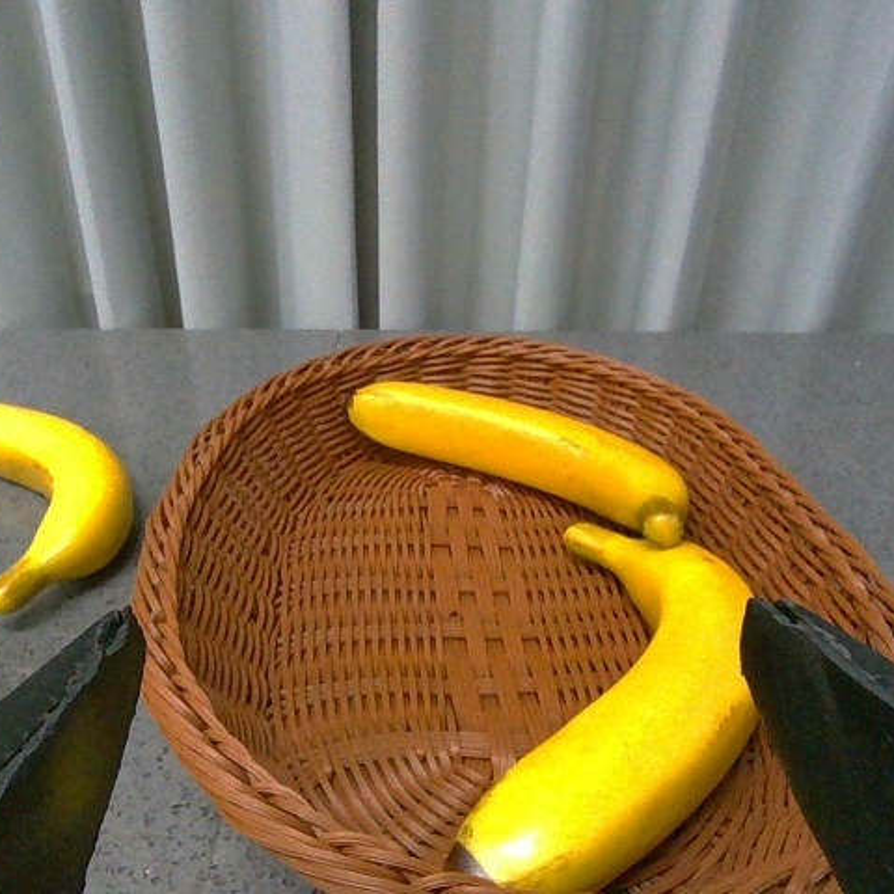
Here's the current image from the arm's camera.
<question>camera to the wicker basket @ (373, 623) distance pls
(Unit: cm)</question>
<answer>31.1 centimeters</answer>
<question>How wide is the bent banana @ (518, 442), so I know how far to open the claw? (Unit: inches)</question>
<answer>1.5 inches</answer>
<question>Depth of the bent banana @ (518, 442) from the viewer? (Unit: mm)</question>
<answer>375 millimeters</answer>
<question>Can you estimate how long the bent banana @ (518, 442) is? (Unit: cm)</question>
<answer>17.4 centimeters</answer>
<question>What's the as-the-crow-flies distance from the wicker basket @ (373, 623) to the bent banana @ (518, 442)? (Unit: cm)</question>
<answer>12.5 centimeters</answer>
